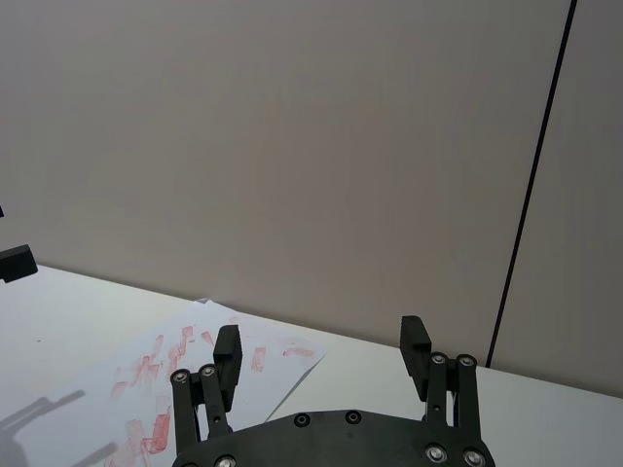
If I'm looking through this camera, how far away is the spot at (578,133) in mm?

319 millimetres

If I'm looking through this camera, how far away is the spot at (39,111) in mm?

515 millimetres

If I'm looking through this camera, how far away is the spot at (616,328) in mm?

371 millimetres

